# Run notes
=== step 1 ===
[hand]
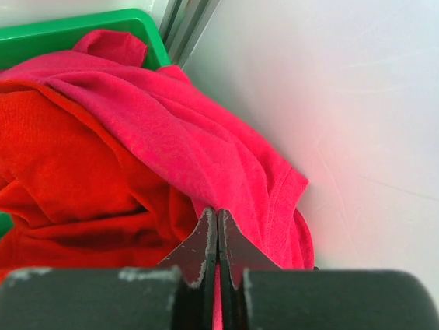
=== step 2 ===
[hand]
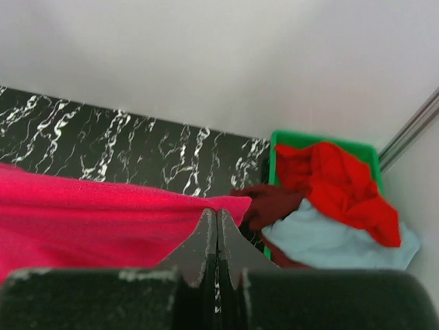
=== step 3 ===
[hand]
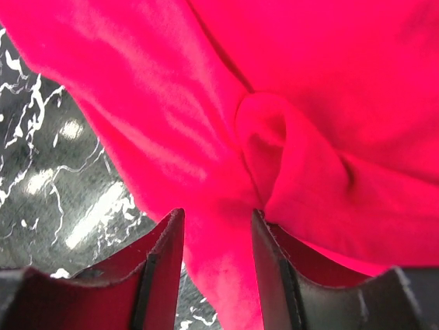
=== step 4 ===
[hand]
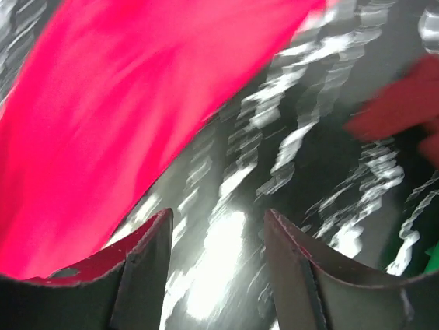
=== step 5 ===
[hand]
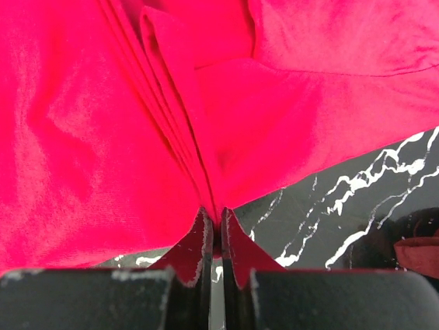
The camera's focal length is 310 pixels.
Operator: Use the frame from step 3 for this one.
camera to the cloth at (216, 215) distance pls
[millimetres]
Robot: Its depth is about 165mm.
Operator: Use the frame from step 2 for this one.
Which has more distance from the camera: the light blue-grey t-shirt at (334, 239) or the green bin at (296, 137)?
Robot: The green bin.
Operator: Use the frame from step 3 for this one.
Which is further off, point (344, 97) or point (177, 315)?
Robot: Point (177, 315) is the more distant one.
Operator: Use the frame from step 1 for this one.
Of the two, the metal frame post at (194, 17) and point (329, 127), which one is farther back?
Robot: The metal frame post at (194, 17), by depth.
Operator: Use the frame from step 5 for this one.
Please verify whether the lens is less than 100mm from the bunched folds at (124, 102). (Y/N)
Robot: N
